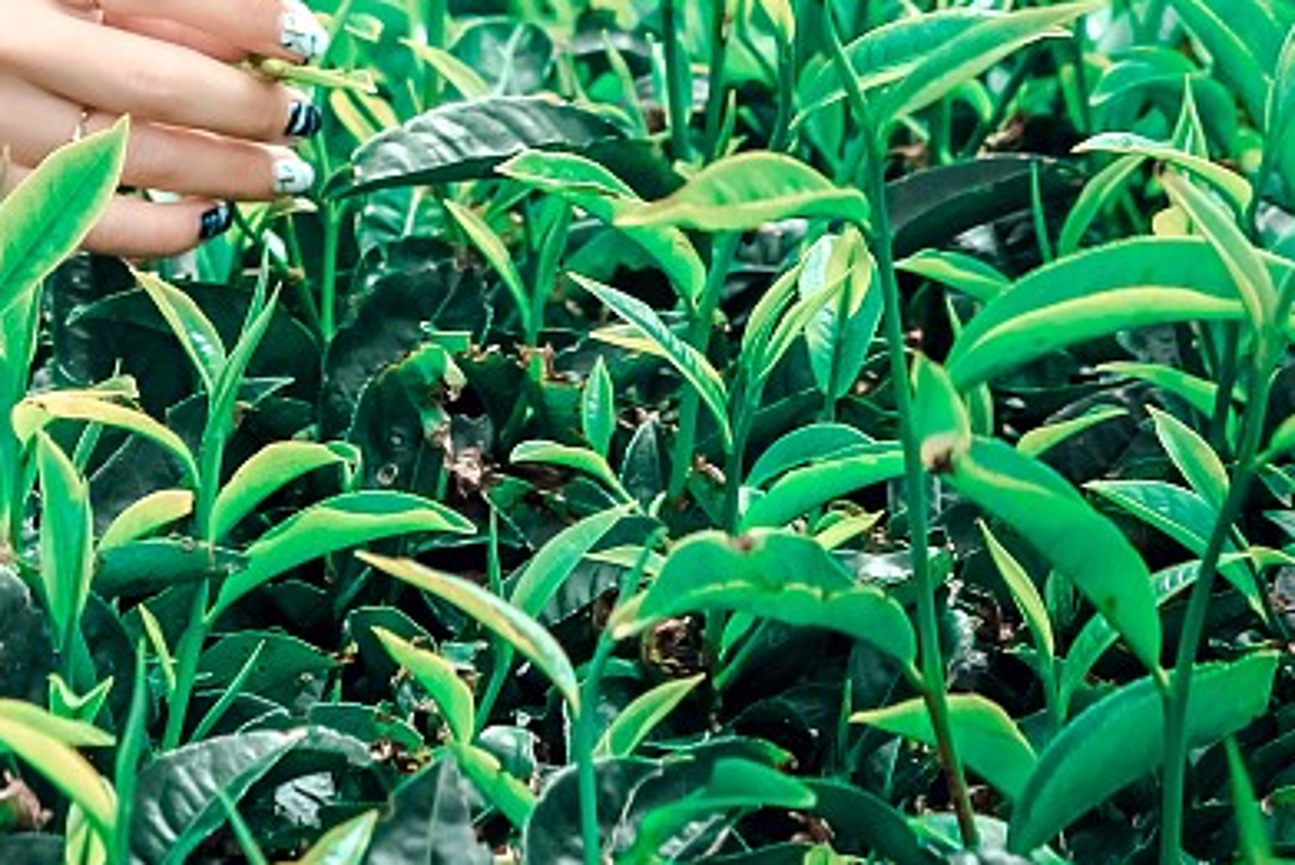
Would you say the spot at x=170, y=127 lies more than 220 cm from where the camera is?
No.

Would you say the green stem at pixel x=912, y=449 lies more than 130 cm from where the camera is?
No.

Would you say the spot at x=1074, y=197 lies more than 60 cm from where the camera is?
Yes.

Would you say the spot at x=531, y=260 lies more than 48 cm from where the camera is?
Yes.

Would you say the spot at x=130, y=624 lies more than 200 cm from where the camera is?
No.

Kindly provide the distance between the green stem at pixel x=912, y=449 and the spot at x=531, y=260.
21.4 cm.

